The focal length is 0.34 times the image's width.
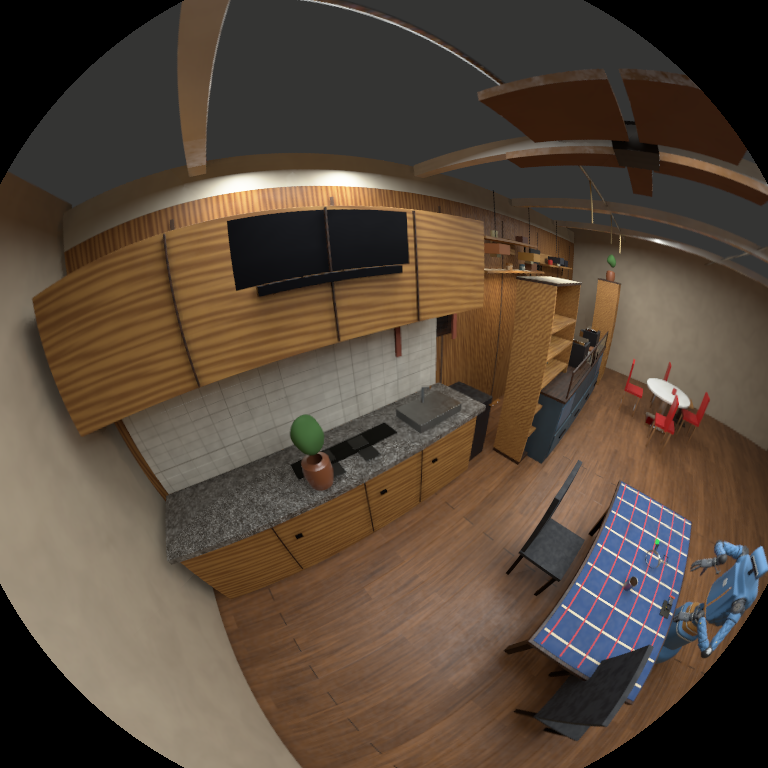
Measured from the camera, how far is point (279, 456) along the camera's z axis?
2078 millimetres

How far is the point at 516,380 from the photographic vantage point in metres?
2.647

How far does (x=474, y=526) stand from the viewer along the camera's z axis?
7.479 feet

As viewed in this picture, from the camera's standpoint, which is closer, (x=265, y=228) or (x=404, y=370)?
(x=265, y=228)

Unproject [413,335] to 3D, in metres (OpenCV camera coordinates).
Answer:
(0.296, -0.486, 2.572)

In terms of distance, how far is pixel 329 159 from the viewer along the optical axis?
148.3 cm

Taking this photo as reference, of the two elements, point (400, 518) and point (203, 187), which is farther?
point (400, 518)

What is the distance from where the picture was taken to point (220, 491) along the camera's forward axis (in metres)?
1.689

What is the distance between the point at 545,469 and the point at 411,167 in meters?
3.761

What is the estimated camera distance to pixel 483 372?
374.3 centimetres

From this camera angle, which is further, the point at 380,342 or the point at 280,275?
the point at 380,342

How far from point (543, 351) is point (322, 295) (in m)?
2.151

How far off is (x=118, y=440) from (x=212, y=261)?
5.485ft

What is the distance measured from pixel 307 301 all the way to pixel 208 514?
5.553 feet

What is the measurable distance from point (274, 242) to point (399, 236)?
757 mm

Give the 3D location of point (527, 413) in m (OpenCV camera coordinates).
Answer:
(1.625, 0.334, 2.637)

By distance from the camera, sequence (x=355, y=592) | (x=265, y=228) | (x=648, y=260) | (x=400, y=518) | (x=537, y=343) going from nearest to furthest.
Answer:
(x=265, y=228), (x=355, y=592), (x=537, y=343), (x=400, y=518), (x=648, y=260)

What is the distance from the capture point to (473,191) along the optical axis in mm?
2398

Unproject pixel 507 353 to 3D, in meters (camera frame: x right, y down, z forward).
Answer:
(2.075, -0.512, 4.030)

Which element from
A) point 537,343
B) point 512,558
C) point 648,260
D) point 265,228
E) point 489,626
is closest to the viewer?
point 265,228

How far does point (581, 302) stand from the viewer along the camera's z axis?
17.260 ft

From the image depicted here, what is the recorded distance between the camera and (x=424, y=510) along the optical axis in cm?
254.1

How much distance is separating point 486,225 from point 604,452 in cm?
360.5
